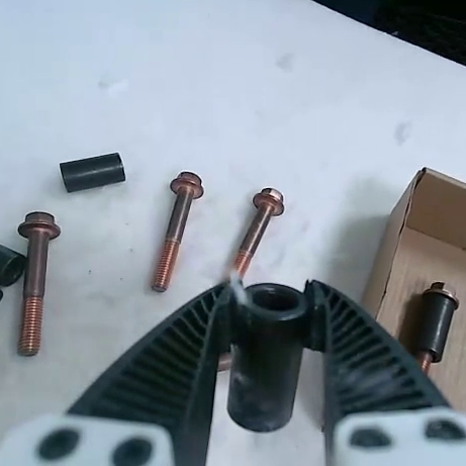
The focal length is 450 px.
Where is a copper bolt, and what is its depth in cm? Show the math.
Position in the image: (38, 227)
Edges: (18, 349), (42, 212)
Apparent size = sqrt((42 - 18)^2 + (349 - 212)^2) = 139 px
Physical size: about 7.3 cm
Depth = focal length * physical size / apparent size = 450 * 7.3 / 139 = 23.6 cm
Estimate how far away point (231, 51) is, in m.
0.388
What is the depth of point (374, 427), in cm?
7.7
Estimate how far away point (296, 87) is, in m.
0.379
